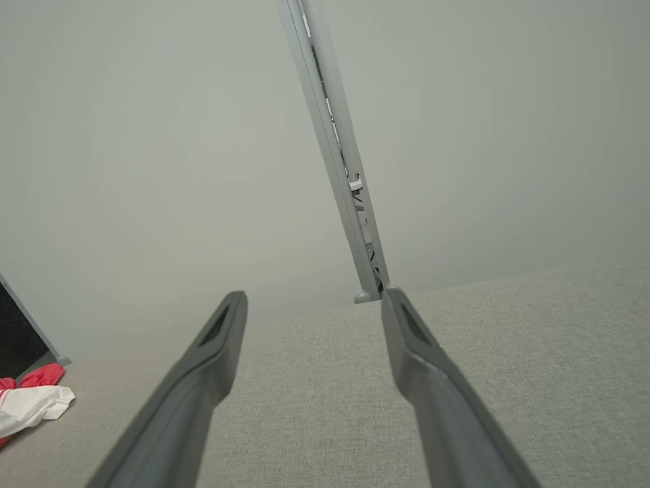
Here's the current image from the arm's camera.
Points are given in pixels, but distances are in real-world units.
Measured point to point, the point at [51, 271] and the point at [495, 357] are 41.9 inches apart.
From the lens, the point at [407, 253] is about 29.2 inches away.
The range from the camera to the point at [623, 73] is 22.3 inches.
From the lens, the point at [51, 271] is about 33.9 inches away.
